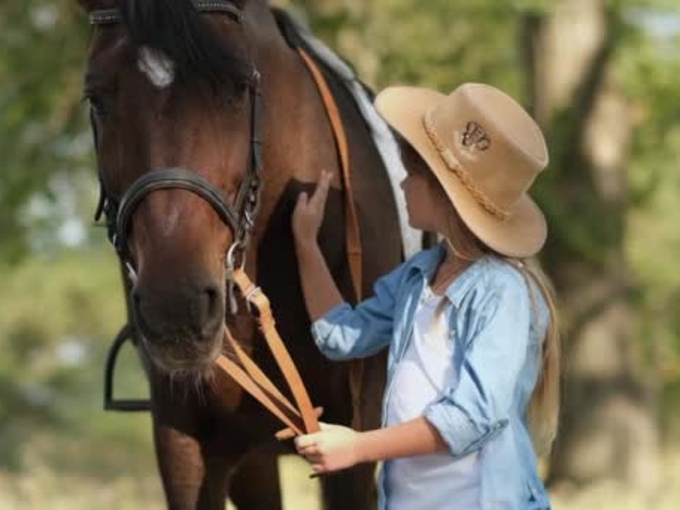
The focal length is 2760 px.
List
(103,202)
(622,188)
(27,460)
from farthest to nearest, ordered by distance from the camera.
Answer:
(622,188) > (27,460) > (103,202)

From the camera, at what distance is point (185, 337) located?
568 centimetres

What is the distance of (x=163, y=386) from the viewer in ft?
24.1

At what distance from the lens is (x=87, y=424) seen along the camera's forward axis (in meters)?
61.6

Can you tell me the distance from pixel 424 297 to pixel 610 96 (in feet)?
66.7

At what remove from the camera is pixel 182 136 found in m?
6.01

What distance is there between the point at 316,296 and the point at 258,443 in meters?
0.88

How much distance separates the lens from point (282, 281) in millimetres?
7344

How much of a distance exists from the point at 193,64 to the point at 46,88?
17590 millimetres

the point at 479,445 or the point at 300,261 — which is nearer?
the point at 479,445

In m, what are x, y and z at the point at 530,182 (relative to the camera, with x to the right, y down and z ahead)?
(0.41, -0.16, 5.93)

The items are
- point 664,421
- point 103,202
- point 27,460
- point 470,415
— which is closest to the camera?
point 470,415

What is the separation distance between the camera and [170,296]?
18.3 ft

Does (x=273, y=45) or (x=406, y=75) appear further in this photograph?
(x=406, y=75)

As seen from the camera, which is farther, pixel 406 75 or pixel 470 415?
pixel 406 75

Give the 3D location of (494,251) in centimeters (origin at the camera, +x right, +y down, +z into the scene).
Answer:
(33, -1, 592)

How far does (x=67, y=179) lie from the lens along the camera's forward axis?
26298mm

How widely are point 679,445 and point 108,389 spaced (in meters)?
41.0

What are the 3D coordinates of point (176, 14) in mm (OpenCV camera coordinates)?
(-363, -536, 6137)

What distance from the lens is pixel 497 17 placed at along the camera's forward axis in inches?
907

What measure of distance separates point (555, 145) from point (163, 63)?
718 inches

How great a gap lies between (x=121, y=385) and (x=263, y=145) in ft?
170

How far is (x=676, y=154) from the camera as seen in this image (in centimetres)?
3640
